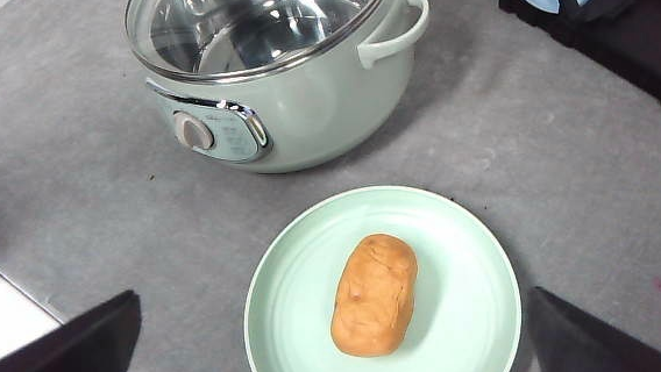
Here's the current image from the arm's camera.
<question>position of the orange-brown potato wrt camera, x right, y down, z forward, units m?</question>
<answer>(0.027, 0.084, 0.348)</answer>
